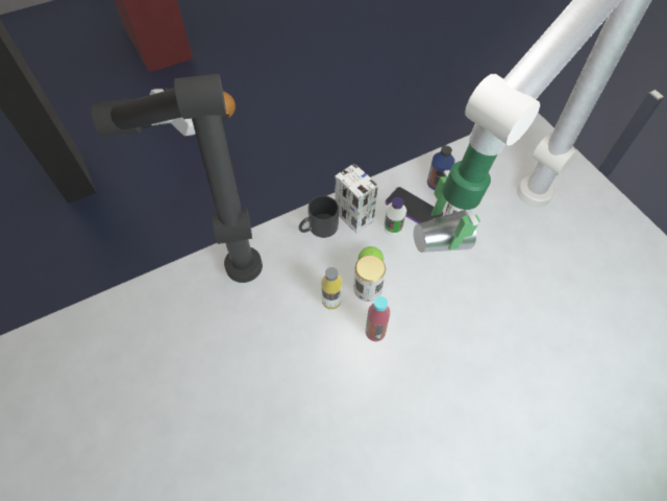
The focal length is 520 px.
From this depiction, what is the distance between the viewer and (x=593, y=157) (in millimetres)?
2363

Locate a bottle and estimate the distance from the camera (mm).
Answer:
(395, 217), 1330 mm

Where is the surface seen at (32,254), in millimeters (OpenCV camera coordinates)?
(-1169, 14, 2071)

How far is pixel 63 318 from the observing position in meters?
1.270

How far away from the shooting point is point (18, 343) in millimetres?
1237

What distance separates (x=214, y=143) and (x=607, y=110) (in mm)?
2271

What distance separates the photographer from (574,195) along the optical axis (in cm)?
147.8

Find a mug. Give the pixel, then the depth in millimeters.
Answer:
(321, 211), 1423 millimeters

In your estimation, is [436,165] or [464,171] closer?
[464,171]

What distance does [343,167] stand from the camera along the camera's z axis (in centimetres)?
231.7

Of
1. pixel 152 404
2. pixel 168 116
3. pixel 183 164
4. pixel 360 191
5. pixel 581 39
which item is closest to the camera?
pixel 581 39

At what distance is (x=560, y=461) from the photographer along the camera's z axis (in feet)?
3.585

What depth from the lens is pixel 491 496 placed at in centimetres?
105.8

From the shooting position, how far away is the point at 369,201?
132.4 cm

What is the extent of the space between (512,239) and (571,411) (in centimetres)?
46.9

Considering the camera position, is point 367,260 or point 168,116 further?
point 367,260

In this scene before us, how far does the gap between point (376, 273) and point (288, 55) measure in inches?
74.06

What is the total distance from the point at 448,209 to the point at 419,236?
13.97 inches

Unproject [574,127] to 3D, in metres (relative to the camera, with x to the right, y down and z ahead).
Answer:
(0.577, -0.293, 1.210)
